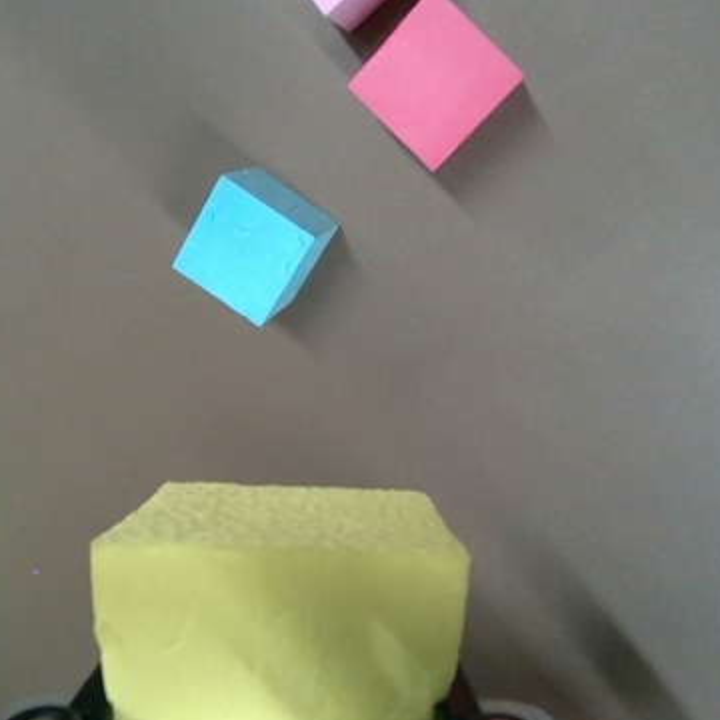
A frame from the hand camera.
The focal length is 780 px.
Which one's further back, the yellow block near (279, 627) or the light blue block near (253, 251)? The light blue block.
width of the pink block near (439, 77) (cm)? Don't use digits. Six centimetres.
Depth reading at the pink block near (439, 77) (cm)? Don't use digits. Thirty-seven centimetres.
What's the length of the vector from the yellow block near (279, 627) to the pink block near (439, 77) (cm)? Don't use digits. Thirty-one centimetres.
